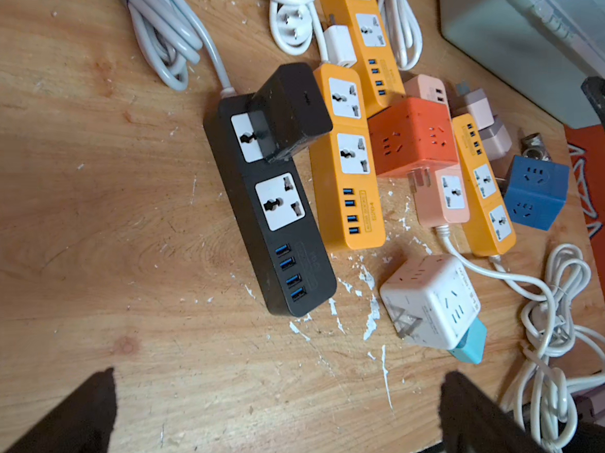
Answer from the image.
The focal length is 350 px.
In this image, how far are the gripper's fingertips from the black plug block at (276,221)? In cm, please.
15.8
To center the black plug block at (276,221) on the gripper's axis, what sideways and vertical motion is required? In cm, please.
right by 0.3; down by 4.3
